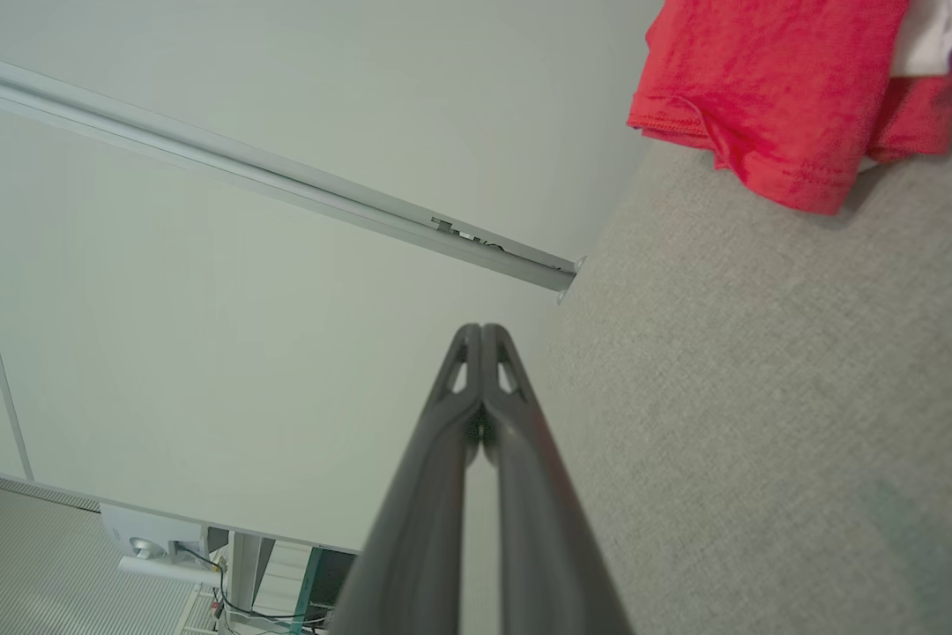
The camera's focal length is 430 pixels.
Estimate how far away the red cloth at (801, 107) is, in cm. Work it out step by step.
Actual span ≈ 13.8 cm
Edges: (632, 107), (951, 107)
Apparent span = 951 - 632 = 319 px
Depth = focal length * actual span / apparent span = 430 * 13.8 / 319 = 18.6 cm
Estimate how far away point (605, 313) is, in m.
0.350
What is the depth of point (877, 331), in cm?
14.8
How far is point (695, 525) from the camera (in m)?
0.197
